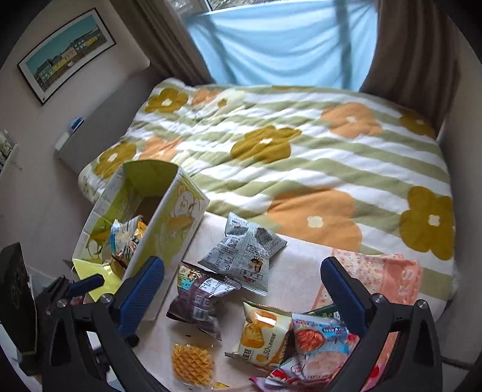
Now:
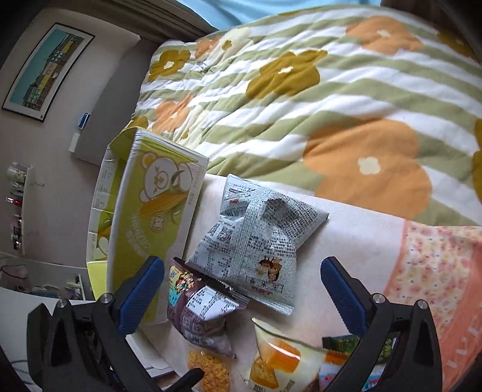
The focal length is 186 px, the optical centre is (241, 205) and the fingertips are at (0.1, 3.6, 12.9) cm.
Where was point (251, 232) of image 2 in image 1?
[248, 242]
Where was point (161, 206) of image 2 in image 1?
[178, 224]
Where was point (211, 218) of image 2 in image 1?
[206, 239]
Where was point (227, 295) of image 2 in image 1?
[226, 282]
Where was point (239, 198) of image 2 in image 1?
[240, 225]
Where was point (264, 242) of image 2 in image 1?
[255, 248]
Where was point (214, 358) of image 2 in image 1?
[199, 346]
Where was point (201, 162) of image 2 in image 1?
[205, 201]
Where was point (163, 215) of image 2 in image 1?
[177, 230]
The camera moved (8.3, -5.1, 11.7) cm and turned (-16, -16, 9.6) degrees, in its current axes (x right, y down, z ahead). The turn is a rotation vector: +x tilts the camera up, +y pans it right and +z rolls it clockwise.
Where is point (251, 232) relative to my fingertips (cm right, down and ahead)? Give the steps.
In image 1: (248, 242)
Lens distortion: small
Corrected for the turn = (248, 242) rotated by (16, 16, -9.6) degrees = (304, 184)
Disparity in x = 304 − 251 = 53 px
Pixels from centre = 304 − 241 = 63 px
Depth = (focal length × move right − pixels from centre × move ahead) / disparity = (186 × 8.3 − 63 × 11.7) / 53 = (1543.8 − 737.1) / 53 = 806.7 / 53 = 15.2 cm
Right of the camera = (x − centre x) × depth / focal length = (251 − 241) × 15.2 / 186 = 0.8 cm
Down from the camera = (y − centre y) × depth / focal length = (232 − 205) × 15.2 / 186 = 2.2 cm
Offset = (right, down, depth) − fingertips = (0.8, 2.2, 15.2) − (0.1, 3.6, 12.9) = (0.7, -1.4, 2.3) cm
Is that point where the fingertips would close? no
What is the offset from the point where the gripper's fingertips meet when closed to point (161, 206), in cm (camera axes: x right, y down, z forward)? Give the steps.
In image 1: (178, 224)
Lens distortion: small
Corrected for the turn = (178, 224) rotated by (16, 16, -9.6) degrees = (232, 177)
Disparity in x = 232 − 161 = 71 px
Pixels from centre = 232 − 241 = -9 px
Depth = (focal length × move right − pixels from centre × move ahead) / disparity = (186 × 8.3 − (-9) × 11.7) / 71 = (1543.8 − (-105.3)) / 71 = 1649.1 / 71 = 23.2 cm
Right of the camera ≈ -10.6 cm
Down from the camera ≈ 0.1 cm
Offset = (right, down, depth) − fingertips = (-10.6, 0.1, 23.2) − (0.1, 3.6, 12.9) = (-10.7, -3.5, 10.3) cm
Is that point where the fingertips would close? no
